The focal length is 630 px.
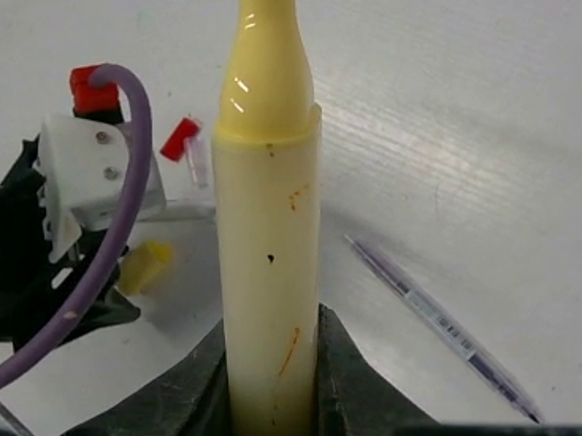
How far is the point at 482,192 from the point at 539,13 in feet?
0.33

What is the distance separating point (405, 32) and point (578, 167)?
129 millimetres

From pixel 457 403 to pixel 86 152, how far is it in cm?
22.7

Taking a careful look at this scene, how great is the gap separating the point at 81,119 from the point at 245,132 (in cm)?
23.0

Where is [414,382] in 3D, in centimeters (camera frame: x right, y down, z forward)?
(6.9, 9.2, 34.2)

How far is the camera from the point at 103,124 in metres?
0.29

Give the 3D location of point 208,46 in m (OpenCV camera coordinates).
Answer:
(-0.058, -0.120, 0.443)

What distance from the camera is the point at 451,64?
0.36 metres

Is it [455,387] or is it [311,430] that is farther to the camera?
[455,387]

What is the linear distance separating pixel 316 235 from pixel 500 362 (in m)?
0.27

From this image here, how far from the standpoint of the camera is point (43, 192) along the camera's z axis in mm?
324

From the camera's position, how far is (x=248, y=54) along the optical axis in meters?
0.08

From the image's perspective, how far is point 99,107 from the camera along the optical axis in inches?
11.44

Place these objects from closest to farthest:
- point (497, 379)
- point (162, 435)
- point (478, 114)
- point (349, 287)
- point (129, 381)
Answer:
1. point (162, 435)
2. point (497, 379)
3. point (478, 114)
4. point (349, 287)
5. point (129, 381)

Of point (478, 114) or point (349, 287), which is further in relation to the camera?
point (349, 287)

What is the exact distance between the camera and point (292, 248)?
0.280 ft

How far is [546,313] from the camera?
1.031ft

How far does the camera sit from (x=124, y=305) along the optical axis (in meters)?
0.39

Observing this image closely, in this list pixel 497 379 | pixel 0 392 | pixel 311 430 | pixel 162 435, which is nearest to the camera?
pixel 162 435

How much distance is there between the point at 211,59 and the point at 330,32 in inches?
3.60

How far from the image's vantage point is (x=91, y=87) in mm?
285

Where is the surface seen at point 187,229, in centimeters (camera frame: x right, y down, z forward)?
(-7.1, 0.8, 43.1)
